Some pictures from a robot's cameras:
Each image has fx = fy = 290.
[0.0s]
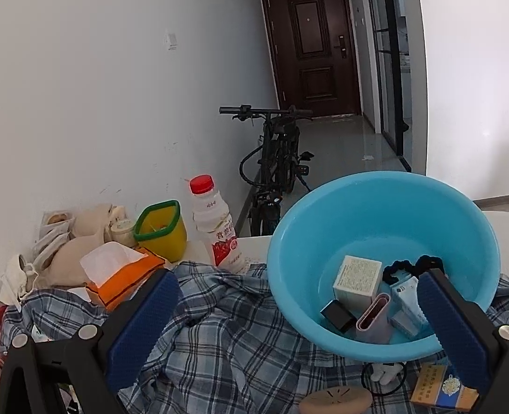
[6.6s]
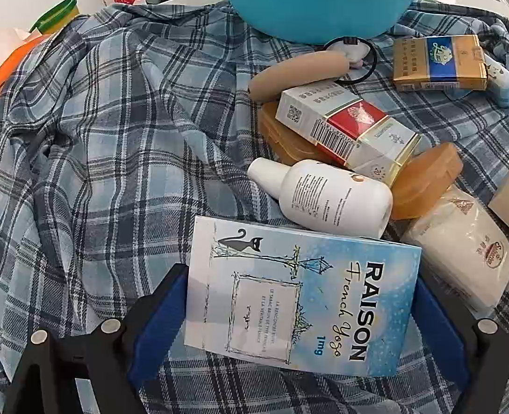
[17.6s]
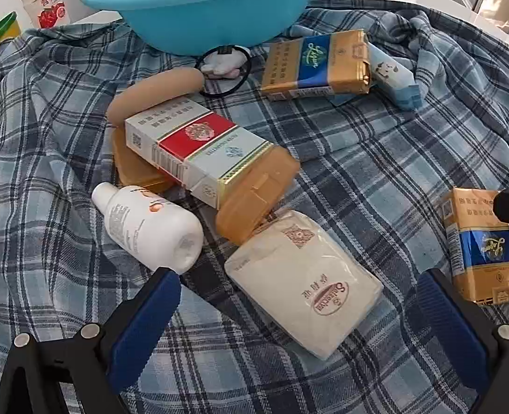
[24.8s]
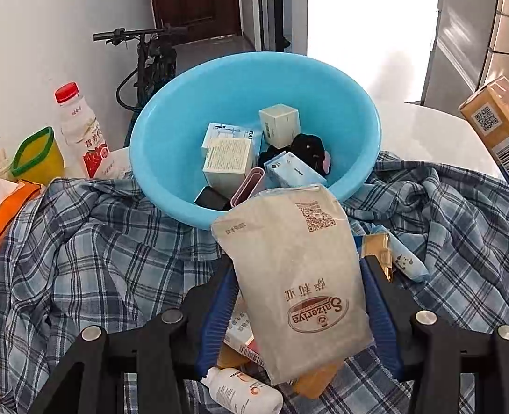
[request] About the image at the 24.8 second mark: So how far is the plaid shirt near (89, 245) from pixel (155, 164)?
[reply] 5.0in
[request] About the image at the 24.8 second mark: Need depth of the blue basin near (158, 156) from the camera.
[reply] 13.6in
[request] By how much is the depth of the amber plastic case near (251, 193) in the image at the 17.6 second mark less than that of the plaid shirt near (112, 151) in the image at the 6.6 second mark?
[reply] 2.0in
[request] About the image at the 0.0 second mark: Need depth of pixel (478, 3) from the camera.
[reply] 34.7in
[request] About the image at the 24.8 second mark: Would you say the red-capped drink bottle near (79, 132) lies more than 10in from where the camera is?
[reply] yep
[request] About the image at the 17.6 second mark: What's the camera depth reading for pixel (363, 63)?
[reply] 7.0in
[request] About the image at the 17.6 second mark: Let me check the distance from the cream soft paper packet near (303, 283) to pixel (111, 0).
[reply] 9.5in
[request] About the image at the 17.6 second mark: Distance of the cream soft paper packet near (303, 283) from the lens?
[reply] 5.6in
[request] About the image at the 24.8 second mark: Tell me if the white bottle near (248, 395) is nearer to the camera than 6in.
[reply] nope
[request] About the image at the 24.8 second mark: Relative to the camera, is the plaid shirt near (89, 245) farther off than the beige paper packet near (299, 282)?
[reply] yep
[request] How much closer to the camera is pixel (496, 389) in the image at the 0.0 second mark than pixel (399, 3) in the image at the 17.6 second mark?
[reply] 8.7in
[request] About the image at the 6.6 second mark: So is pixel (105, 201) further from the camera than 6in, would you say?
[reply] yep
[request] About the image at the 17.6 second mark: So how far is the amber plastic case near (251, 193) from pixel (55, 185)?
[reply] 6.7in
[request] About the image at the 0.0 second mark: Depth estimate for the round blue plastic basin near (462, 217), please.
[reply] 13.0in
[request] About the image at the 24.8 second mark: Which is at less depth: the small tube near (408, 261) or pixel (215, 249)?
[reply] the small tube near (408, 261)
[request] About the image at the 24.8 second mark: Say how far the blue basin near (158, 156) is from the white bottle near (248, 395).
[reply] 11.1in
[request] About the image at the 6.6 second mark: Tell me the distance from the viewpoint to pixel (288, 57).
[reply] 10.4in
